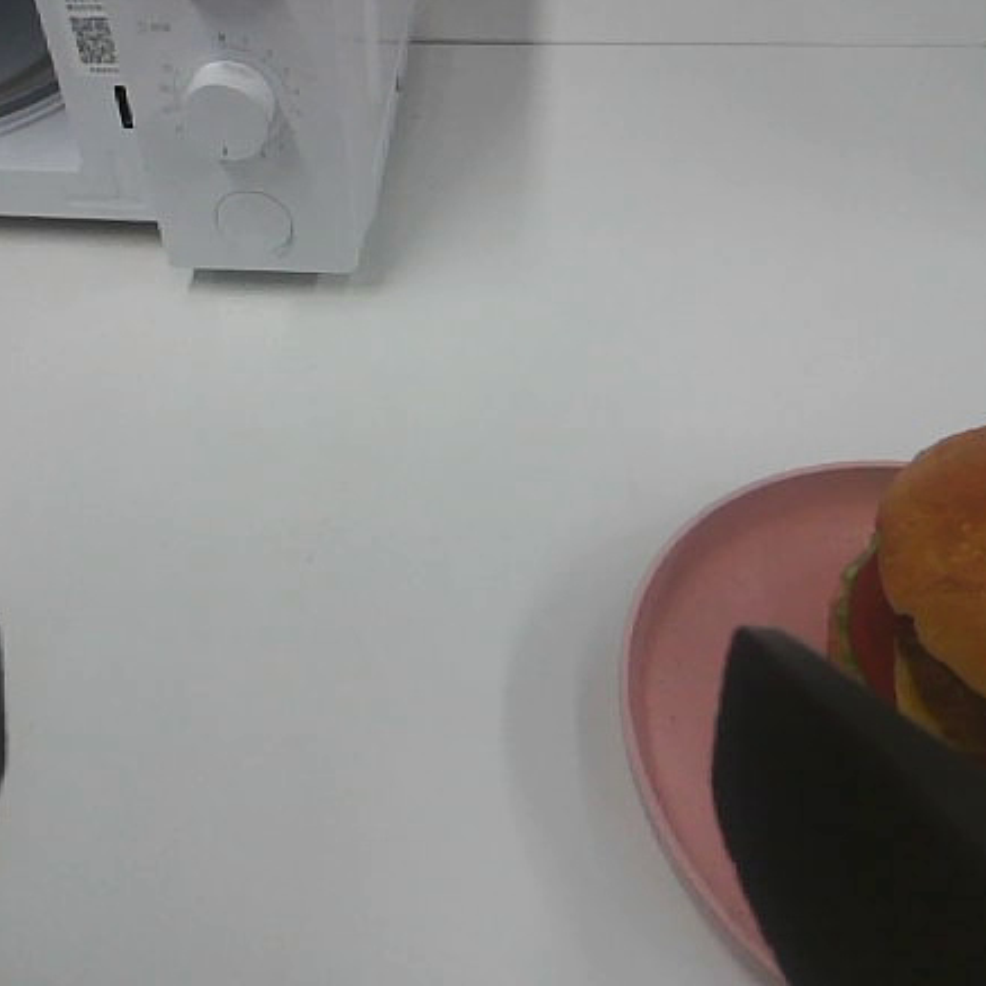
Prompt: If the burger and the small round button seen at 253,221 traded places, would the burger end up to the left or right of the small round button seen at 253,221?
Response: left

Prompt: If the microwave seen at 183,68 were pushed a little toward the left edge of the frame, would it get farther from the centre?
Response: yes

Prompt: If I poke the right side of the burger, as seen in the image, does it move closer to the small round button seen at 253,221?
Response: yes

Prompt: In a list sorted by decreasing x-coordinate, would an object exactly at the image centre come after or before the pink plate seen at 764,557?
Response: after

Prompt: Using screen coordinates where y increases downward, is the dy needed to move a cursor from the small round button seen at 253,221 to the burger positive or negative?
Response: positive

